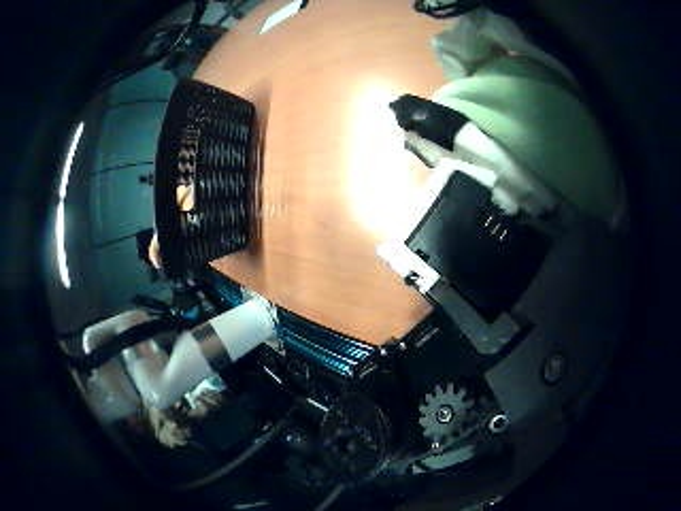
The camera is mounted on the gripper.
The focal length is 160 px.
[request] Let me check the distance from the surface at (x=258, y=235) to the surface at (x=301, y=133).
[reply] The segment joining the surface at (x=258, y=235) and the surface at (x=301, y=133) has a length of 15.4 centimetres.
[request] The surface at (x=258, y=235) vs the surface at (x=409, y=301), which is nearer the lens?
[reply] Checking the surface at (x=258, y=235) against the surface at (x=409, y=301), the one with less depth is the surface at (x=409, y=301).
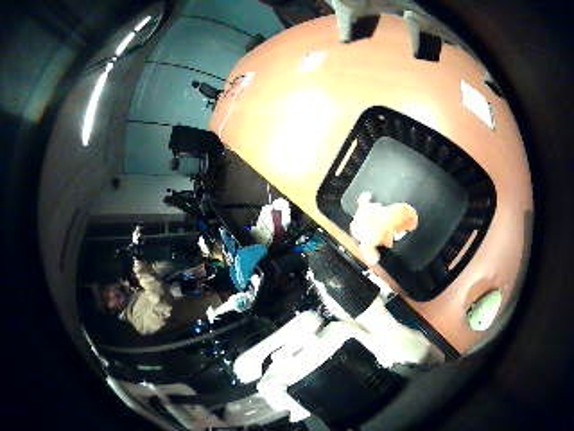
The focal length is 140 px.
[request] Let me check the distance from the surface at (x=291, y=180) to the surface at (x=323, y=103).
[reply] The segment joining the surface at (x=291, y=180) and the surface at (x=323, y=103) has a length of 36.4 centimetres.
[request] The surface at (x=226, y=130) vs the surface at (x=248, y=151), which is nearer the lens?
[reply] Checking the surface at (x=226, y=130) against the surface at (x=248, y=151), the one with less depth is the surface at (x=248, y=151).
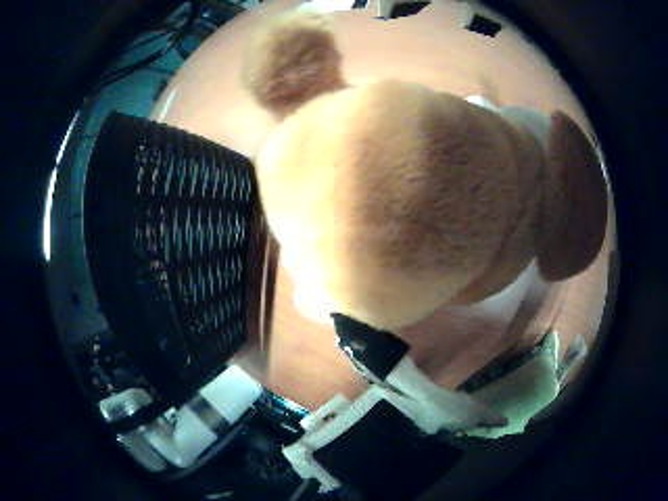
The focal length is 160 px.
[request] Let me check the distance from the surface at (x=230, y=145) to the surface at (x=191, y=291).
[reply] The segment joining the surface at (x=230, y=145) and the surface at (x=191, y=291) has a length of 17.1 centimetres.
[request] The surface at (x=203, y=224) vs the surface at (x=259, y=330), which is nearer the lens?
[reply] Checking the surface at (x=203, y=224) against the surface at (x=259, y=330), the one with less depth is the surface at (x=203, y=224).
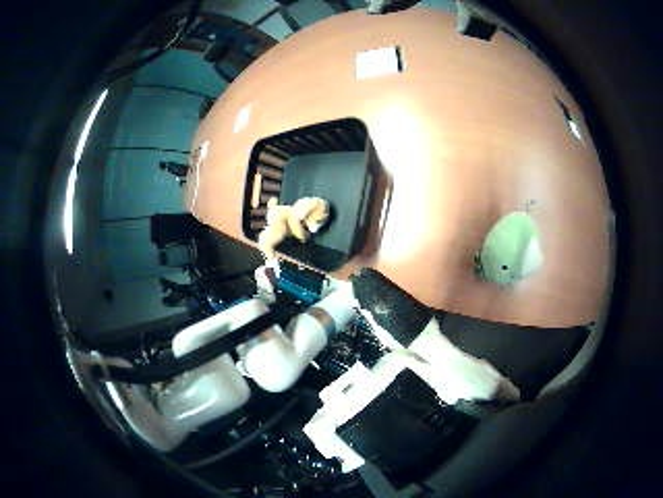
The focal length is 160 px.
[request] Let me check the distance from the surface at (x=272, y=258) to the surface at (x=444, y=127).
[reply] The segment joining the surface at (x=272, y=258) and the surface at (x=444, y=127) has a length of 51.6 centimetres.
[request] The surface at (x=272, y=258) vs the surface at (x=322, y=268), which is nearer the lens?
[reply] Checking the surface at (x=272, y=258) against the surface at (x=322, y=268), the one with less depth is the surface at (x=322, y=268).
